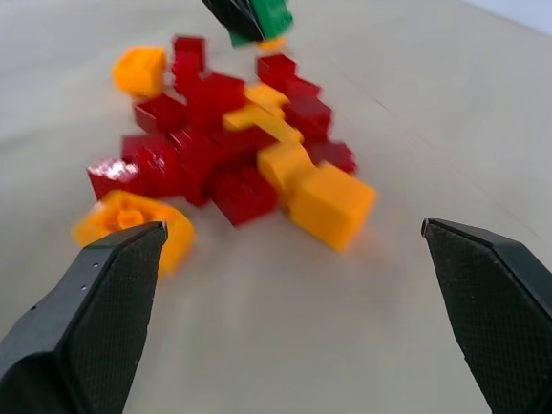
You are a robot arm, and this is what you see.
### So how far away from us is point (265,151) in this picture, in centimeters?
Its depth is about 24.9 centimeters.

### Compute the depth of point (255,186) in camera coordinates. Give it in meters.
Approximately 0.237 meters.

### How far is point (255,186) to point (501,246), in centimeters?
Looks like 17.4 centimeters.

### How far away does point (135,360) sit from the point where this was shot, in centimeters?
The depth is 7.8 centimeters.

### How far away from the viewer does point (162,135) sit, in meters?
Depth: 0.285 meters.

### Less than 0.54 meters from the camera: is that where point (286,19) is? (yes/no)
yes

